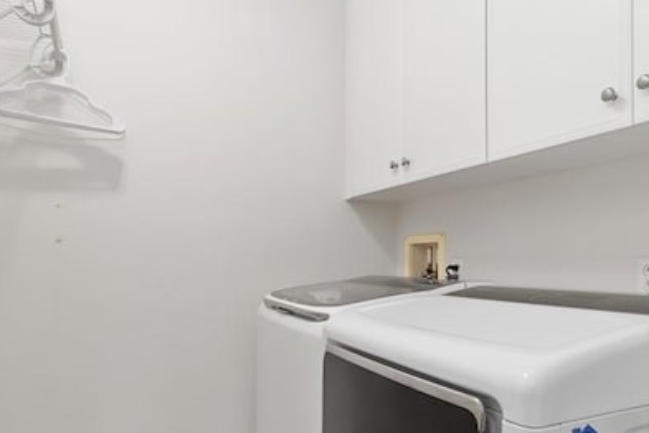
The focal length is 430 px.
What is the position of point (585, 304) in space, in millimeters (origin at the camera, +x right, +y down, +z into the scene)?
(569, 195, 897)

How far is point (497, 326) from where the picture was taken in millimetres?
768

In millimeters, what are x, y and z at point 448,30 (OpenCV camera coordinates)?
(395, -575, 1430)

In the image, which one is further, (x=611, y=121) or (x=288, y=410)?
(x=288, y=410)

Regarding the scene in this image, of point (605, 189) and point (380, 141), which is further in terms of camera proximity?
point (380, 141)

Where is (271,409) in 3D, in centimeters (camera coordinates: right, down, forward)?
(-18, 66, 139)

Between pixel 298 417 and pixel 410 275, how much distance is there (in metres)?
1.01

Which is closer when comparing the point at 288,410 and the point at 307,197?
the point at 288,410

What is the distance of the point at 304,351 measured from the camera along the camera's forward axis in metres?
1.16

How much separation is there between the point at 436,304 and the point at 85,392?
51.3 inches

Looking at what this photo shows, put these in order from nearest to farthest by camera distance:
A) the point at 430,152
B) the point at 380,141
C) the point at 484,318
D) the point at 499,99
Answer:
the point at 484,318 < the point at 499,99 < the point at 430,152 < the point at 380,141

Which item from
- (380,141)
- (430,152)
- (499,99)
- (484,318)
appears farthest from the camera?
(380,141)

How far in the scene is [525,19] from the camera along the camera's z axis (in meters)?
1.16

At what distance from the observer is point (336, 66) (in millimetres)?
2095

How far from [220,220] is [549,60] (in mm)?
1264

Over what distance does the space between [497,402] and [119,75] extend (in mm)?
1699

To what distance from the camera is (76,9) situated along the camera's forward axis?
166cm

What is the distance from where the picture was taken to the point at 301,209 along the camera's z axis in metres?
1.93

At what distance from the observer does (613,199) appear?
49.0 inches

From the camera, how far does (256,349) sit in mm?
1650

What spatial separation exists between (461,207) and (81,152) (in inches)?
57.4

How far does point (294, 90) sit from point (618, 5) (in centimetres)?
129

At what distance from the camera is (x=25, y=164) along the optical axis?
5.03ft
